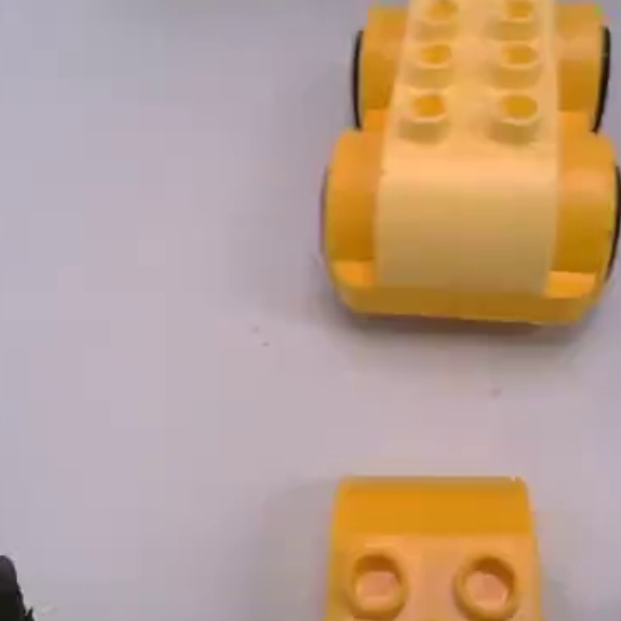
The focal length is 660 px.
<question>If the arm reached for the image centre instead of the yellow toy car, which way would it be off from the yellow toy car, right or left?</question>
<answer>left</answer>
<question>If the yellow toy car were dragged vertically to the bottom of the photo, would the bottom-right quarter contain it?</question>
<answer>yes</answer>
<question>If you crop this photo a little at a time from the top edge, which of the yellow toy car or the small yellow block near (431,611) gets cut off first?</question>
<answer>the yellow toy car</answer>
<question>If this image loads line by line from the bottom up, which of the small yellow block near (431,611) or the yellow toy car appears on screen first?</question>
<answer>the small yellow block</answer>
